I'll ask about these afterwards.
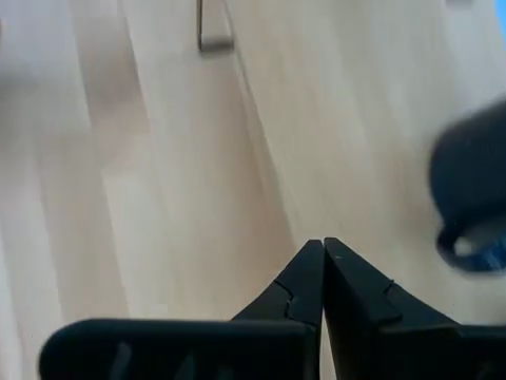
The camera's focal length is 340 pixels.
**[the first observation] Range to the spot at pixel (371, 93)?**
0.211 m

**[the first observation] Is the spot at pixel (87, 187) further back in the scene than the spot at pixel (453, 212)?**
yes

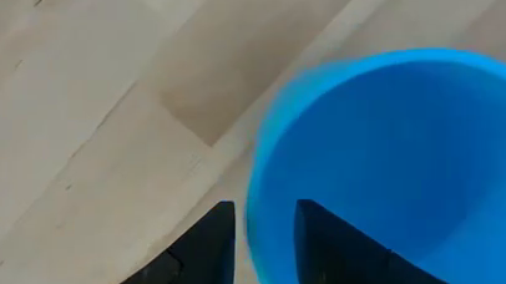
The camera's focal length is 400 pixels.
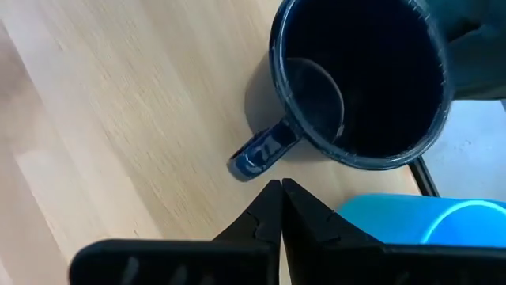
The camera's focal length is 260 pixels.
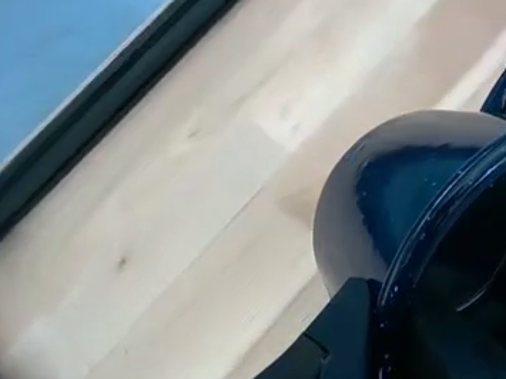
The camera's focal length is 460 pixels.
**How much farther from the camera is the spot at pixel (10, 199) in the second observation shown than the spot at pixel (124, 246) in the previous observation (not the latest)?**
0.170 m

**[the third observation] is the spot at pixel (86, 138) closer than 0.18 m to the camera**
no

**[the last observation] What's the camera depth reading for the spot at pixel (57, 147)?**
0.323 m

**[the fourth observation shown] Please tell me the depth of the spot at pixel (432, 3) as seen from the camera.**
0.305 m

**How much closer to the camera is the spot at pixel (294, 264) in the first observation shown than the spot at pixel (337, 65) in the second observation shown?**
0.107 m

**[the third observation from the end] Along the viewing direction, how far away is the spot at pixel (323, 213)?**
0.096 m

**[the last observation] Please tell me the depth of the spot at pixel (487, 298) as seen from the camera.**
0.144 m

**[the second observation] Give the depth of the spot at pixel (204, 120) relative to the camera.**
0.195 m

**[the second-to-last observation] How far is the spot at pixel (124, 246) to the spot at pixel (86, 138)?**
0.322 m

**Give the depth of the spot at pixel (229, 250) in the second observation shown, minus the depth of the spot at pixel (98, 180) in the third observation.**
-0.218 m

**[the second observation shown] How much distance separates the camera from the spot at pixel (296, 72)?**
0.190 m

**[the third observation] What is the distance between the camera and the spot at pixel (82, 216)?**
0.288 m

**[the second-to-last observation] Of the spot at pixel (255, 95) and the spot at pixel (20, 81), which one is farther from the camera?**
the spot at pixel (20, 81)

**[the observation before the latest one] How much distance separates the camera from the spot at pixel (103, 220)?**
0.293 m

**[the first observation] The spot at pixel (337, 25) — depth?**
0.215 m

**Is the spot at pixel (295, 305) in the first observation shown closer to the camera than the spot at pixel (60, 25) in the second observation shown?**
yes

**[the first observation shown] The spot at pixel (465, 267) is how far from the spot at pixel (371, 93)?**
0.117 m

